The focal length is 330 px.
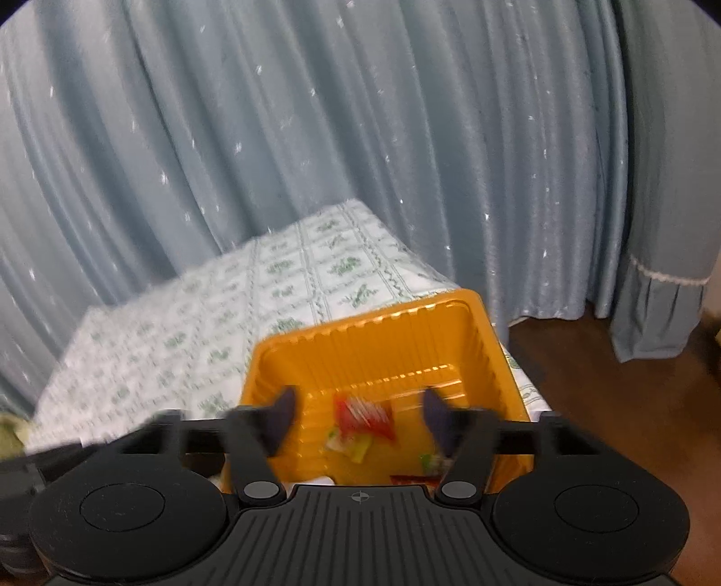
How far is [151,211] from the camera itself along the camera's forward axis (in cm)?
62.4

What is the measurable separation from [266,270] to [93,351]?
0.449 meters

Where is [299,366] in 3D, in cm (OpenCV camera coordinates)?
(-5.8, 5.2, 31.9)

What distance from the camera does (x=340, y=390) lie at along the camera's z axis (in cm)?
32.7

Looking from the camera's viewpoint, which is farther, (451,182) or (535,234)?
(535,234)

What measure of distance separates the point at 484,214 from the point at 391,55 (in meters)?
0.460

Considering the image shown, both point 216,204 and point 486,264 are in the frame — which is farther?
point 486,264

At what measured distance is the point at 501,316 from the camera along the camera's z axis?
105.4 centimetres

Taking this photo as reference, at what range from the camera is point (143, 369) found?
457 mm

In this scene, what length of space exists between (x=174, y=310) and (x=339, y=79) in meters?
0.599

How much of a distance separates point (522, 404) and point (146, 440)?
0.647 feet

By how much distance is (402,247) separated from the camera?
1.649ft

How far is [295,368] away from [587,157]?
3.404 feet

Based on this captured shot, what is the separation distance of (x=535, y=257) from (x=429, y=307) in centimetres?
98.5

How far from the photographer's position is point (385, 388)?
1.028 ft

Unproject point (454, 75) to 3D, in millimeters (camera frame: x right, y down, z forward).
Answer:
(207, -519, 584)

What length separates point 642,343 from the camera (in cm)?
90.1

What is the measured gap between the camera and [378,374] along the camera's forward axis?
320 mm

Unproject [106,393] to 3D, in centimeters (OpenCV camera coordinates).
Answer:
(-42.6, 13.6, 43.7)

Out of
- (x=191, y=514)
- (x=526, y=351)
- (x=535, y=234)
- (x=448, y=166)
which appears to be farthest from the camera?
(x=526, y=351)

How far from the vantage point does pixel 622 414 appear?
853 millimetres

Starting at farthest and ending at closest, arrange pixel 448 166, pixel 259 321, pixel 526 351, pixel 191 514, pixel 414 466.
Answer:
pixel 526 351
pixel 448 166
pixel 259 321
pixel 414 466
pixel 191 514

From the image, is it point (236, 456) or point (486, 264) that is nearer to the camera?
point (236, 456)
